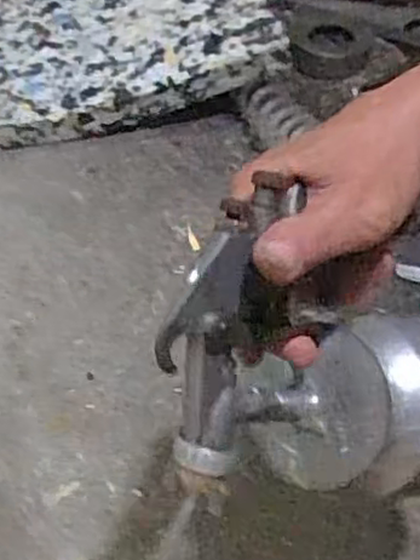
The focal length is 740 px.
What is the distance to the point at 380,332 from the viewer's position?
0.384 meters

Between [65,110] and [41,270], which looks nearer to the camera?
[41,270]

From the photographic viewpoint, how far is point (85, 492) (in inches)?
22.07

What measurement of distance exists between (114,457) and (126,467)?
0.013 meters

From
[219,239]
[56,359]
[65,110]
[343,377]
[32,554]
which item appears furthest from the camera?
[65,110]

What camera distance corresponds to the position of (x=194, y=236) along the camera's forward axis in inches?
30.22

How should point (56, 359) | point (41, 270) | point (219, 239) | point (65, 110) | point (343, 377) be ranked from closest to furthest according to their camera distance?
1. point (219, 239)
2. point (343, 377)
3. point (56, 359)
4. point (41, 270)
5. point (65, 110)

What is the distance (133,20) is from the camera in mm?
909

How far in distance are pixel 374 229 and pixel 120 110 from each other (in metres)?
0.588

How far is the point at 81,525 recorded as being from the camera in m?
0.541

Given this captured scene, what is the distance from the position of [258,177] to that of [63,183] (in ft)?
1.752

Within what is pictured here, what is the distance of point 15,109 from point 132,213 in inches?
7.55

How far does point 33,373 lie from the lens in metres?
0.638

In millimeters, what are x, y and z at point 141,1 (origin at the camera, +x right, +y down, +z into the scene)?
(-87, -344, 932)

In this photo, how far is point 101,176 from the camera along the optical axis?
823 millimetres

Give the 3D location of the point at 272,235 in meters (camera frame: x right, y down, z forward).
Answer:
(0.024, -0.017, 0.294)

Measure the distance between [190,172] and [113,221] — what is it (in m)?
0.117

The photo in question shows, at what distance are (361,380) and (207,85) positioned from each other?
0.581m

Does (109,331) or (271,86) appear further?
(271,86)

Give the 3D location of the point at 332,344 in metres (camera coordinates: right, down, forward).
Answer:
(0.058, 0.031, 0.364)

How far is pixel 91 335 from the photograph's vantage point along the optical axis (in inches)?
26.41

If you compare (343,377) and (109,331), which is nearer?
(343,377)

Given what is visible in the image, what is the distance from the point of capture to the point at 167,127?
2.892 feet
